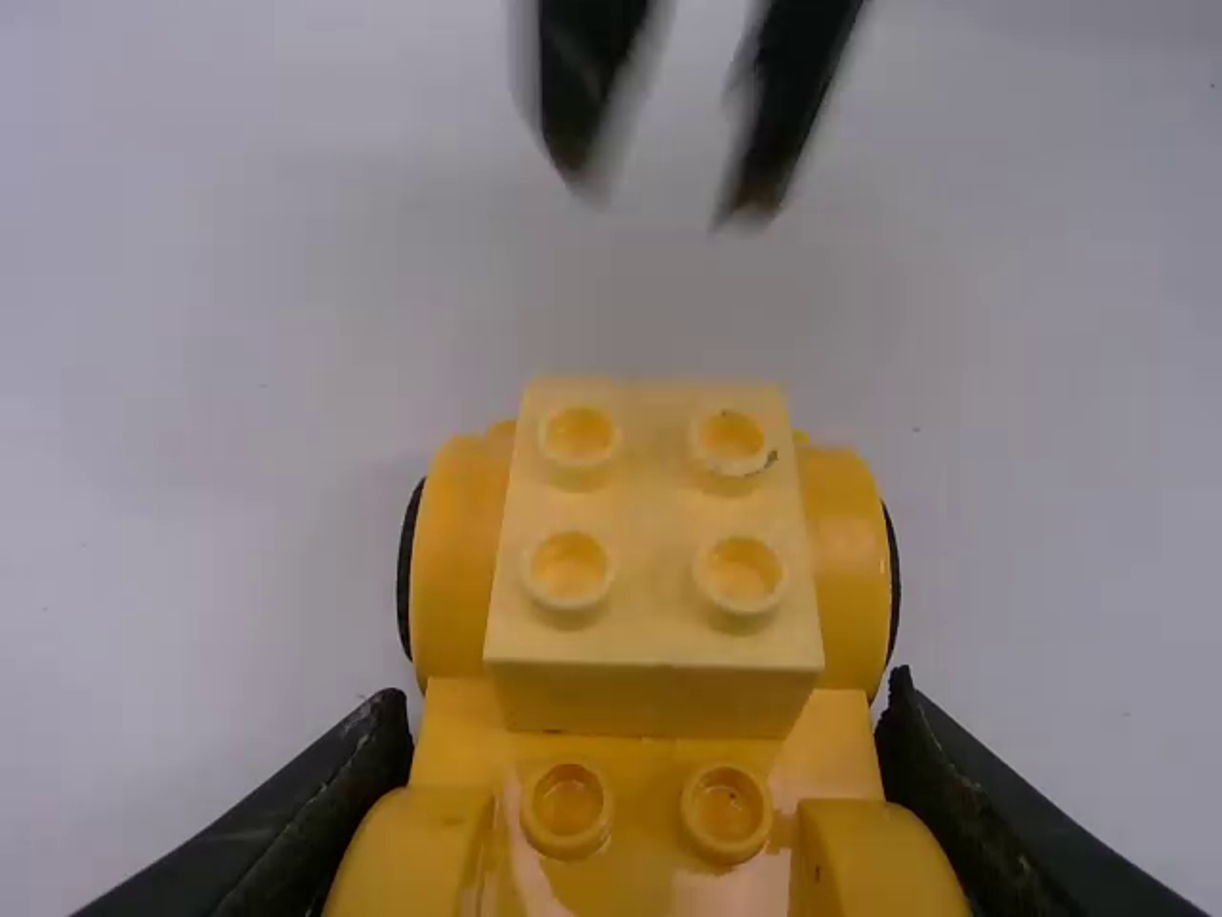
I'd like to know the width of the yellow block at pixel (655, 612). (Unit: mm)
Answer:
about 31 mm
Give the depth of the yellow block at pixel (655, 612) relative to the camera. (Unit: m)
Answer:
about 0.070 m
